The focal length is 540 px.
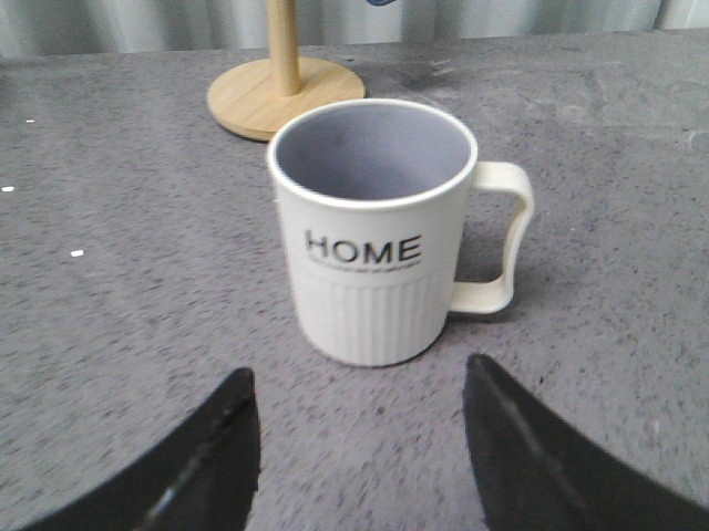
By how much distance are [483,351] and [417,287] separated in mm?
61

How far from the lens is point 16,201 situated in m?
0.342

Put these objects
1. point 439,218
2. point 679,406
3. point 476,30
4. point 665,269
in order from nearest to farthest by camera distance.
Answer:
point 439,218, point 679,406, point 665,269, point 476,30

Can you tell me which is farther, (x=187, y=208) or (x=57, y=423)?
(x=187, y=208)

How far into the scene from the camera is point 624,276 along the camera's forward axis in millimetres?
280

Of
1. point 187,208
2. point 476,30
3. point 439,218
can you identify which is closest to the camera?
point 439,218

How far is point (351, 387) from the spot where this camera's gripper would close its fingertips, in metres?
0.120

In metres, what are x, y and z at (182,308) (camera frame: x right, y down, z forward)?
(-0.088, 0.027, 0.271)

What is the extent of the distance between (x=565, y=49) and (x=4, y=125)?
0.473 metres

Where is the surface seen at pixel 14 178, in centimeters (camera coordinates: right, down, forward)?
(-22.8, -5.0, 36.2)

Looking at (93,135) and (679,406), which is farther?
(93,135)

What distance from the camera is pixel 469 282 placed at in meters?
0.278

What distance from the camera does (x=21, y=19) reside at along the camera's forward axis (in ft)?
1.681

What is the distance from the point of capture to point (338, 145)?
0.229 meters

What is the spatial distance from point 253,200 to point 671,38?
0.429 m

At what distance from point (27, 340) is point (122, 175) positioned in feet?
0.456

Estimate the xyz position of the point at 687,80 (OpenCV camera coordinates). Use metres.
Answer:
(0.266, -0.141, 0.444)

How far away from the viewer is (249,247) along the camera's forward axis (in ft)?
1.000

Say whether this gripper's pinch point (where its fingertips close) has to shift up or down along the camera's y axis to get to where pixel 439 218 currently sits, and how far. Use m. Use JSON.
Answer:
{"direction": "up", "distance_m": 0.044}

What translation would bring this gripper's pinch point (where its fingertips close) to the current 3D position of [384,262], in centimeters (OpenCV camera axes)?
(0.8, -2.9, 7.4)

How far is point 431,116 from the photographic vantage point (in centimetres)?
21.6

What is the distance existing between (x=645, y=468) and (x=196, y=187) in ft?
0.933

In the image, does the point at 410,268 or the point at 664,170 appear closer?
the point at 410,268

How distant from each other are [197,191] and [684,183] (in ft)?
0.997

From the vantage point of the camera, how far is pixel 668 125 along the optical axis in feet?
1.282

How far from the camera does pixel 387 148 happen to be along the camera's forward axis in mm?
233

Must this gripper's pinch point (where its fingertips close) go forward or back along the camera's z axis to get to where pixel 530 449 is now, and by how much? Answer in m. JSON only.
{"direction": "back", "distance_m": 0.039}
